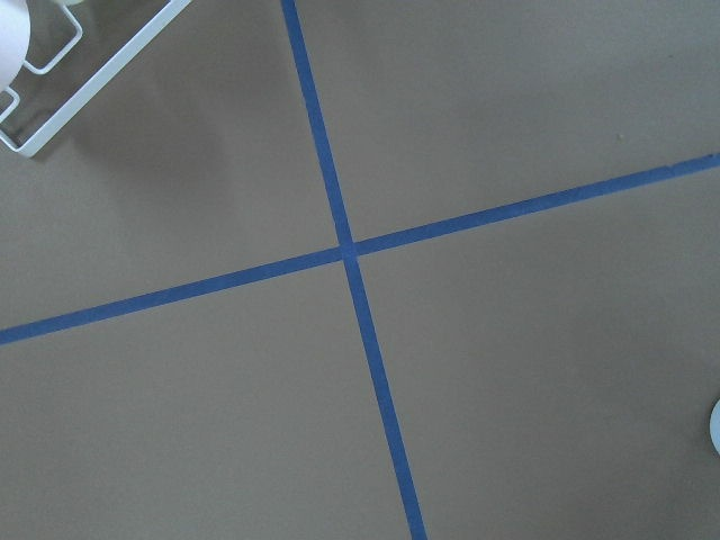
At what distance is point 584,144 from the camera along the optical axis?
36.9cm

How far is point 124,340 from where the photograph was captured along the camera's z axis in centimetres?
36.2

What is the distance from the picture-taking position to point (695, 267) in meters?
0.363

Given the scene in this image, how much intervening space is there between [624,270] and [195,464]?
32.4 centimetres

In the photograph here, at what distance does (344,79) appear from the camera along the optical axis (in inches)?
14.70

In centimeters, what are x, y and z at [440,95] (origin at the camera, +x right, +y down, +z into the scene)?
(5.7, -12.7, 37.2)

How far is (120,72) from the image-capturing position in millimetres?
375

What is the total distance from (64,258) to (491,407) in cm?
31.4

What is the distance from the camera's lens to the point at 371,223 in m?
0.366

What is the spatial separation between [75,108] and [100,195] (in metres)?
0.064

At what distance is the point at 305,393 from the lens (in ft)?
1.178

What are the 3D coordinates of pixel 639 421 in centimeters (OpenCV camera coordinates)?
(19.0, 10.1, 35.7)

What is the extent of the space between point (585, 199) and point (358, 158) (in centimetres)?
16.2

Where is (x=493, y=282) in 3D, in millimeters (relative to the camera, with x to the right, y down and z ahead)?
(92, 7, 363)

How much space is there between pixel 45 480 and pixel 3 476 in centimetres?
2.9

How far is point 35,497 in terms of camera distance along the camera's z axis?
13.99 inches

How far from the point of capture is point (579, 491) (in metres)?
0.354

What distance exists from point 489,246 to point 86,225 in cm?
28.4
